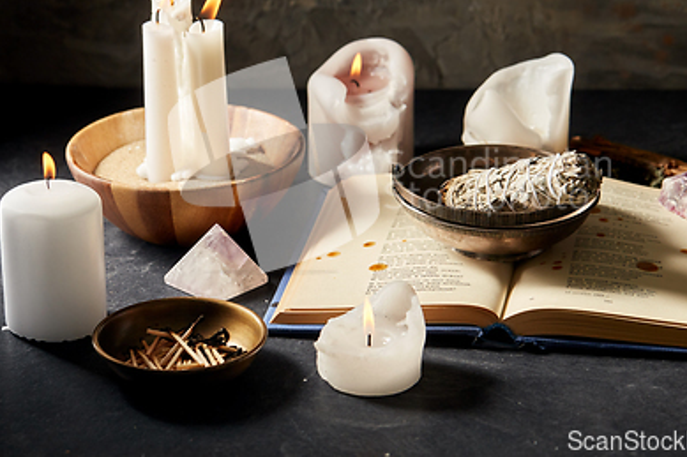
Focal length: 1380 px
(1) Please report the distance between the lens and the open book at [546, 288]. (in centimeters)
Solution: 83.5 cm.
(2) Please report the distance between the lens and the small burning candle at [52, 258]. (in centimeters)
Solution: 79.7 cm.
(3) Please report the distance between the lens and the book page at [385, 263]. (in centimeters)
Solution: 87.7 cm.
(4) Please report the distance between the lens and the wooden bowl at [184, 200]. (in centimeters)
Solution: 88.4 cm.
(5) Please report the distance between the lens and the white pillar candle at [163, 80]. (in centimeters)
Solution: 90.7 cm.
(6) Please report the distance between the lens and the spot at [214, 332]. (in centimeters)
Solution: 80.5 cm.
